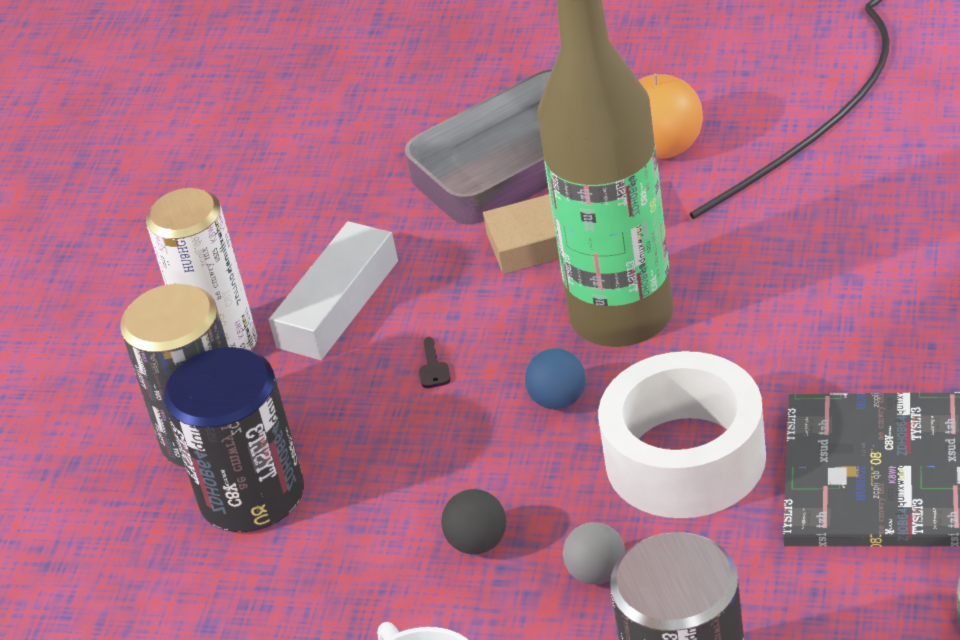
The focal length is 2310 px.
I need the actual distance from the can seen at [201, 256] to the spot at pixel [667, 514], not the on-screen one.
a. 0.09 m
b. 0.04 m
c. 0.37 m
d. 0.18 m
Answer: c
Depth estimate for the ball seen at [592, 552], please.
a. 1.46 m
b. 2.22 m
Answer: a
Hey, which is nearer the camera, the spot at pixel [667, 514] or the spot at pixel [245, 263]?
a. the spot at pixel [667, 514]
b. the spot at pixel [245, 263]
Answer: a
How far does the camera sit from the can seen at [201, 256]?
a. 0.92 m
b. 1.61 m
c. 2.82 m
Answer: b
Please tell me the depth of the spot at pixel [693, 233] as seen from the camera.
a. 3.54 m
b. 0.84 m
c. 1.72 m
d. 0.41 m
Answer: c
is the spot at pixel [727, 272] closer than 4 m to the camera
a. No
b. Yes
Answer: b
